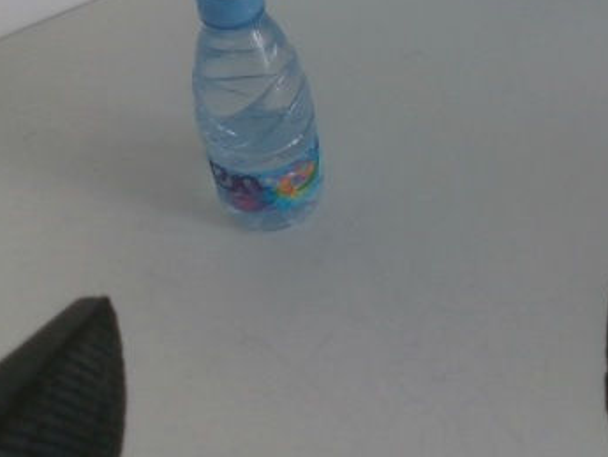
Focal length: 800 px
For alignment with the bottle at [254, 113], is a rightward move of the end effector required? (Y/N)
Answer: N
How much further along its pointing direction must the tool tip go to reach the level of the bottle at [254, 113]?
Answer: 29.9 cm
